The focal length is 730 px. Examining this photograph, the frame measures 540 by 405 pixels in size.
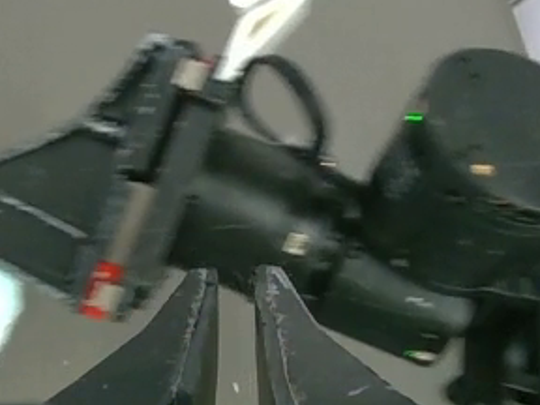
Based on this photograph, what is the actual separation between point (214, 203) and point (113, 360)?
6.29 inches

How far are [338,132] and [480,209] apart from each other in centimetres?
58.8

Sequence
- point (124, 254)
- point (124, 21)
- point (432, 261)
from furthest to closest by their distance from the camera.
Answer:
point (124, 21), point (124, 254), point (432, 261)

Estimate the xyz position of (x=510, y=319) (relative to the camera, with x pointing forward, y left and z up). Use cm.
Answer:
(25.9, -8.3, -4.1)

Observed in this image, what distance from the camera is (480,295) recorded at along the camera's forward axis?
24.4cm

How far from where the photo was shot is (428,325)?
25.6cm

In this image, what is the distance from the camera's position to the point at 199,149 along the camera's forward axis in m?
0.245

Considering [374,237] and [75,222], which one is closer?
[374,237]

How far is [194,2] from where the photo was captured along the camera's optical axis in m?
0.741

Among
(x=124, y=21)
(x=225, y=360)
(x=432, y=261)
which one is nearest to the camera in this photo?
(x=432, y=261)

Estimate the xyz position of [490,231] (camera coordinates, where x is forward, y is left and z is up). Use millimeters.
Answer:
(203, -60, -8)

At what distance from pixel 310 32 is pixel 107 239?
2.023ft

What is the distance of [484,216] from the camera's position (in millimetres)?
199

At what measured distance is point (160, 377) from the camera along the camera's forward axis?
0.089m

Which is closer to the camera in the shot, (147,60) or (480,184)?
(480,184)

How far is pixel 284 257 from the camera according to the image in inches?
10.06

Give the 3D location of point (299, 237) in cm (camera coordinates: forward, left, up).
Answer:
(25.5, -1.0, -1.2)

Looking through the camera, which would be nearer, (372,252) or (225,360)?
(372,252)

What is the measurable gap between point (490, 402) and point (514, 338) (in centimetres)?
2.4

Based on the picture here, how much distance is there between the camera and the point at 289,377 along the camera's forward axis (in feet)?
0.295

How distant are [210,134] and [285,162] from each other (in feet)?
0.109

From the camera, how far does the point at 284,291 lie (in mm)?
127

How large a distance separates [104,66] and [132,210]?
1.409ft
